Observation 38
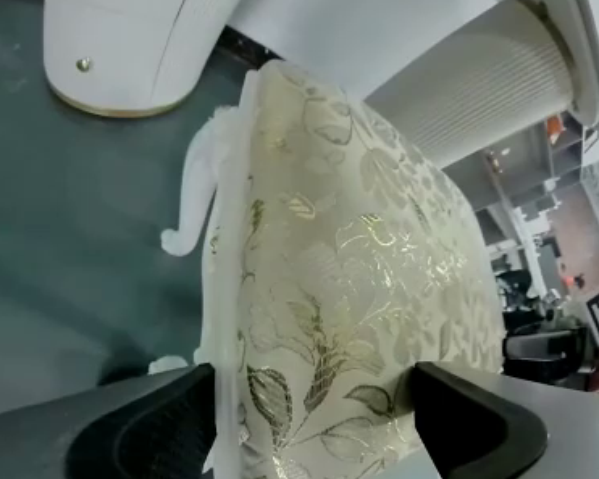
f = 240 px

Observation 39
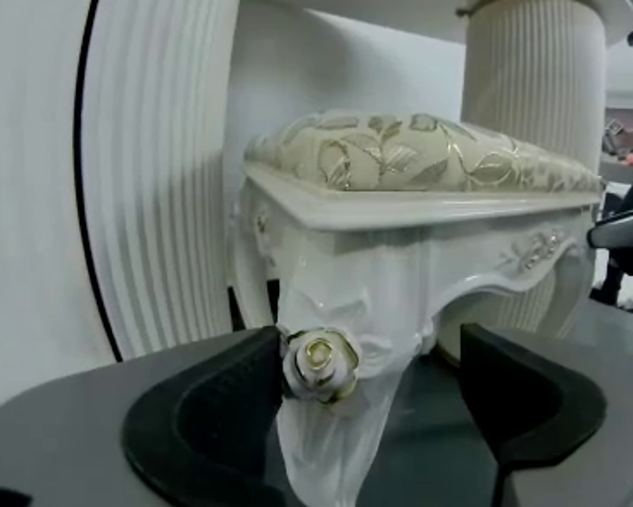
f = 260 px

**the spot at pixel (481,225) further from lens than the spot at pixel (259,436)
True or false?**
True.

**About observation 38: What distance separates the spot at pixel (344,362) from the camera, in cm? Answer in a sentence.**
The depth is 7.3cm.

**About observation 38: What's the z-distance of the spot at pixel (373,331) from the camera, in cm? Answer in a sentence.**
The camera is 8.3cm from the spot at pixel (373,331).

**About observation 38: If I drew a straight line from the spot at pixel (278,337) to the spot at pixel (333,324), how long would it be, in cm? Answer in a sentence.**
I get 2.0cm.

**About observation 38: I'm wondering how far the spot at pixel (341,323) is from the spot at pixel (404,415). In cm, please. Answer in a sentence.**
I'd say 5.2cm.

